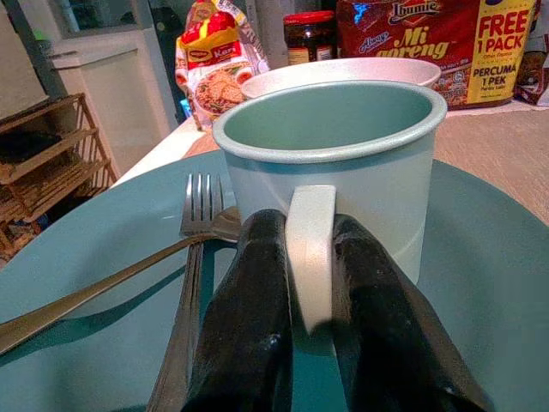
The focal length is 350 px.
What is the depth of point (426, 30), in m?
0.333
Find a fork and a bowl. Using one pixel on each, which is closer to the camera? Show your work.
Fork: pixel (202, 203), depth ≈ 22.2 cm
Bowl: pixel (418, 72), depth ≈ 28.3 cm
Depths: 22.2 < 28.3
Closer to the camera: fork
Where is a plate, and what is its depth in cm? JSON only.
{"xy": [96, 362], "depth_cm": 13.7}
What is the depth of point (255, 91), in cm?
30.7
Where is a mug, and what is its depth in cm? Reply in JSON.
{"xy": [349, 128], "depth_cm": 17.0}
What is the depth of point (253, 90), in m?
0.306
